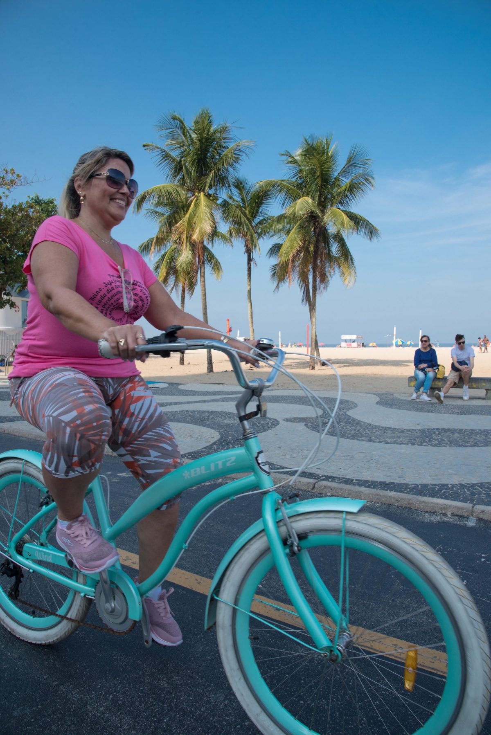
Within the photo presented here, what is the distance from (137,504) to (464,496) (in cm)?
333

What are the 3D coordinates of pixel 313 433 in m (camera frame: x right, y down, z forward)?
(1.00, 0.97, 7.02)

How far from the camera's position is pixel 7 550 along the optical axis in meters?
2.35

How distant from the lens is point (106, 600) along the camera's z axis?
1.86 m

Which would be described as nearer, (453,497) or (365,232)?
(453,497)

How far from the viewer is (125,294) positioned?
6.09ft

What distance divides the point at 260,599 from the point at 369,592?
369 mm

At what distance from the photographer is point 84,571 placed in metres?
1.77

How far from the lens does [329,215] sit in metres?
21.6

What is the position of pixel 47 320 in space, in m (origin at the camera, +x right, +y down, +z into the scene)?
(-0.76, -0.18, 1.81)

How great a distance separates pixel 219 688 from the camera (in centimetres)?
190

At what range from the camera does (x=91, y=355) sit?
1.87m

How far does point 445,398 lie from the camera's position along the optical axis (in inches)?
463

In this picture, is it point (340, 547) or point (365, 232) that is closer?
point (340, 547)

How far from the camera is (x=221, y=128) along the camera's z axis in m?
20.8

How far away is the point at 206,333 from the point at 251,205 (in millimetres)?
25695

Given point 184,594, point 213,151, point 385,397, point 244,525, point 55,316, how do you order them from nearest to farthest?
point 55,316, point 184,594, point 244,525, point 385,397, point 213,151

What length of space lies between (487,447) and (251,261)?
2223cm

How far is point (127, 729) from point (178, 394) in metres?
11.2

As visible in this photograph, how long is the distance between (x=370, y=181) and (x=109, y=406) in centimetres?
2355

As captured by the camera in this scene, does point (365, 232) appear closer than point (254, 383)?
No

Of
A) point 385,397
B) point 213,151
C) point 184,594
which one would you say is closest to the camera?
point 184,594

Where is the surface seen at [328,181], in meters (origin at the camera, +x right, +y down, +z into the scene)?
(3.95, -8.87, 22.64)
